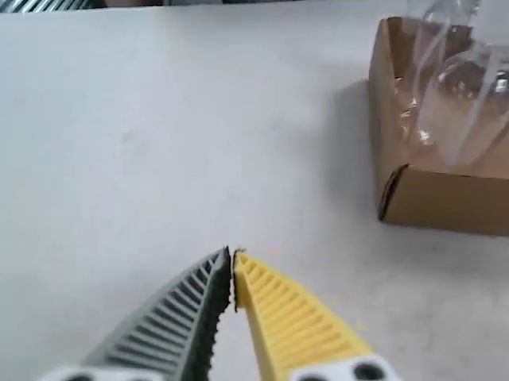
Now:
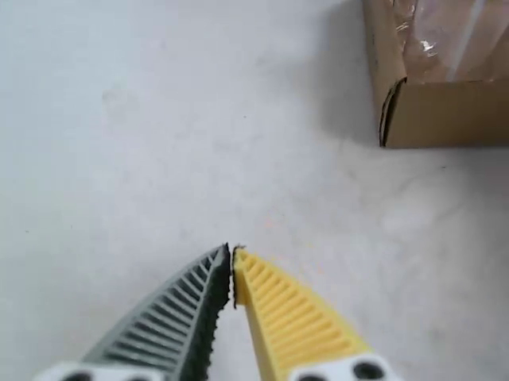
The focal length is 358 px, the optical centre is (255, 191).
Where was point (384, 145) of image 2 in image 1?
[383, 218]
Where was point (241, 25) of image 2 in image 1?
[259, 91]
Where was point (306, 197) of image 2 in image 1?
[307, 259]
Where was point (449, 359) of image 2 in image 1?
out of view
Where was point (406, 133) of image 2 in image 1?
[404, 212]
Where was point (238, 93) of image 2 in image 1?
[251, 153]
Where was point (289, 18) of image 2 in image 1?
[303, 92]
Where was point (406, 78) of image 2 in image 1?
[408, 164]
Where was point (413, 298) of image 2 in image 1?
[403, 373]
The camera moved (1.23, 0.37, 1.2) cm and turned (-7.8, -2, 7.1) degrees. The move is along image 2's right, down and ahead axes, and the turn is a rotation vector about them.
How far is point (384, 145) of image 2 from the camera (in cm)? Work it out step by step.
In image 1: (383, 218)
Lens distortion: small
Without the rotation = (383, 218) rotated by (7.8, 2, -7.1) degrees = (397, 152)
Parallax in x = 397 - 384 = 13 px
Pixels from centre = 397 - 255 = 142 px
Depth = (focal length * move right - pixels from centre * move ahead) / parallax = (358 * 1.23 - 142 * 1.2) / 13 = (440.34 - 170.4) / 13 = 269.94 / 13 = 20.8 cm
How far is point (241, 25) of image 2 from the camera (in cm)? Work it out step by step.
In image 1: (259, 91)
Lens distortion: small
Without the rotation = (259, 91) rotated by (7.8, 2, -7.1) degrees = (256, 36)
Parallax in x = 256 - 241 = 15 px
Pixels from centre = 256 - 255 = 1 px
Depth = (focal length * move right - pixels from centre * move ahead) / parallax = (358 * 1.23 - 1 * 1.2) / 15 = (440.34 - 1.2) / 15 = 439.14 / 15 = 29.3 cm
